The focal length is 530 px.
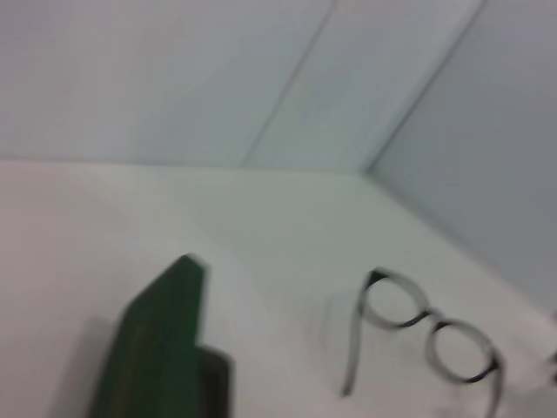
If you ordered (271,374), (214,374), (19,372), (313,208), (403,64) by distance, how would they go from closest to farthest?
(19,372) < (214,374) < (271,374) < (313,208) < (403,64)

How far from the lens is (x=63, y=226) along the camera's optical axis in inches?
15.85

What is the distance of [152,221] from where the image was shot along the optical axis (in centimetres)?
47.0

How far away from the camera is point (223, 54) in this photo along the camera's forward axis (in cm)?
51.5

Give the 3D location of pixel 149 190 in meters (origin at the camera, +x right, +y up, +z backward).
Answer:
(-0.119, 0.020, -0.510)

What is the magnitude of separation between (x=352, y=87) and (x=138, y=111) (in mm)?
349

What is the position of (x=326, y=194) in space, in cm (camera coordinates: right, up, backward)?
(7.7, 2.4, -75.9)

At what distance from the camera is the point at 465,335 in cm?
61.1

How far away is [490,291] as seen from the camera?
2.562 ft

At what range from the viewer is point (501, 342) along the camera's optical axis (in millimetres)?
650

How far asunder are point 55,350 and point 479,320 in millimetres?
532

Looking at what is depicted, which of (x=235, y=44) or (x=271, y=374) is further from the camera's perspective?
(x=235, y=44)

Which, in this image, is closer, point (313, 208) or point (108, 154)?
point (108, 154)

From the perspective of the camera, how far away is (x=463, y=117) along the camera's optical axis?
0.891 meters

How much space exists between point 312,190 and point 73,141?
365mm

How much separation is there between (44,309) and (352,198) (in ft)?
1.797

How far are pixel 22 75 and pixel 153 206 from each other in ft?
0.514

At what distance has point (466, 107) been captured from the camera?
0.886 meters

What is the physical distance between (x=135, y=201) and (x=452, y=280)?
1.510 ft

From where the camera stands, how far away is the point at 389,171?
970 millimetres

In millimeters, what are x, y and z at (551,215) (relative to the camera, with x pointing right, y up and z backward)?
(432, -7, -831)

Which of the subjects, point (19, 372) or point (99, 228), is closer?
point (19, 372)

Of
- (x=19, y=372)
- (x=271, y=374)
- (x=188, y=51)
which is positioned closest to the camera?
(x=19, y=372)
